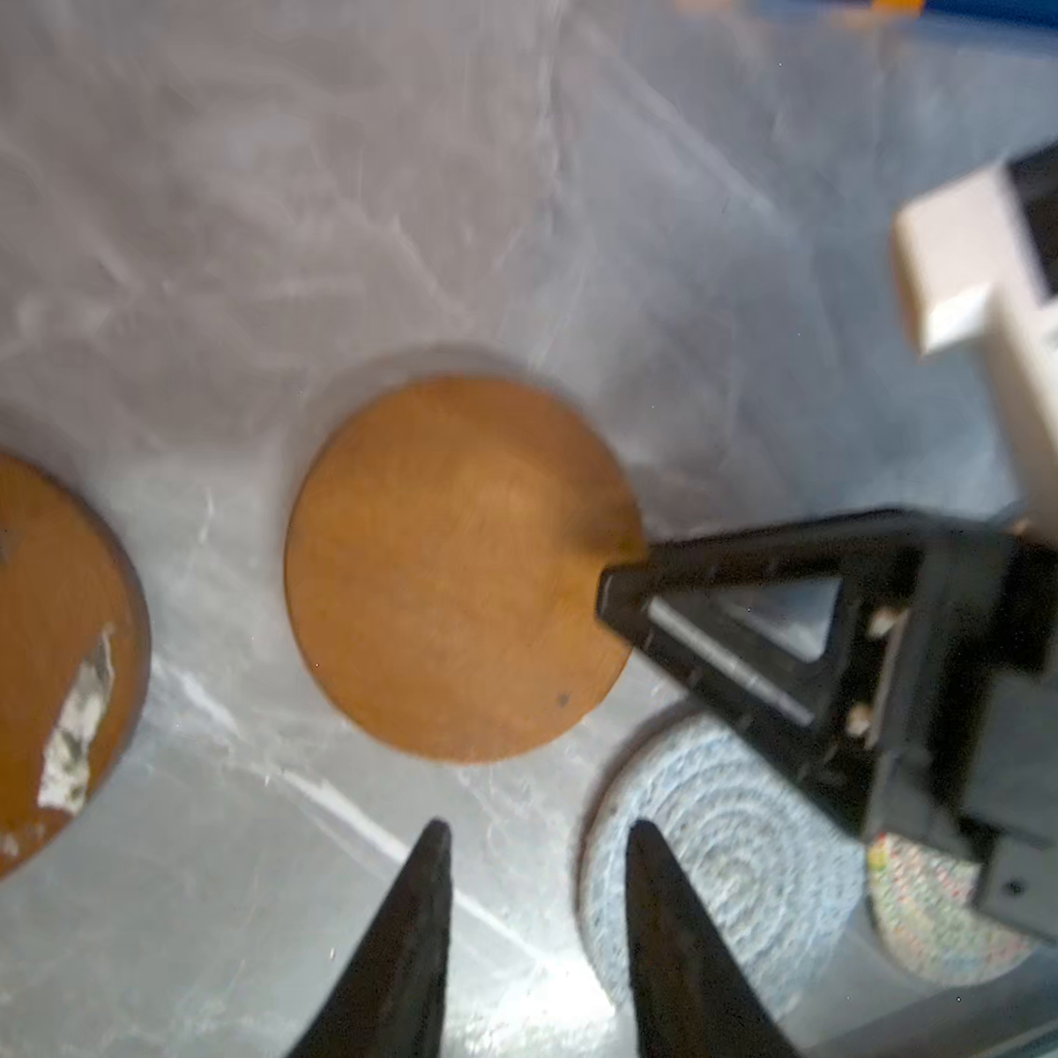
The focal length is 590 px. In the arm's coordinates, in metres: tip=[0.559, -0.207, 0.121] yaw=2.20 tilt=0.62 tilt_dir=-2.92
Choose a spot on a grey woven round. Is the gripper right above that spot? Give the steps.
Grey woven round: at (771, 865)
Spot straight below the gripper: (456, 732)
Gap right in the image ≈ 0.113 m
Gap up in the image ≈ -0.052 m
Image right, in the arm's axes = (cos(yaw), sin(yaw)) = (cos(2.20), sin(2.20)) = (-0.589, 0.808)
Image up, in the arm's axes = (-sin(yaw), cos(yaw)) = (-0.808, -0.589)
Move = gap right * image right + gap up * image up = 0.113 * (-0.589, 0.808) + (-0.052) * (-0.808, -0.589) = (-0.025, 0.122) m
Goal = tip + move = (0.559, -0.207) + (-0.025, 0.122) = (0.534, -0.085) m
Length of the move = sqrt((-0.025)^2 + 0.122^2) = 0.125 m
Lined up (within 0.02 m)? 0.125 >= 0.02, so no
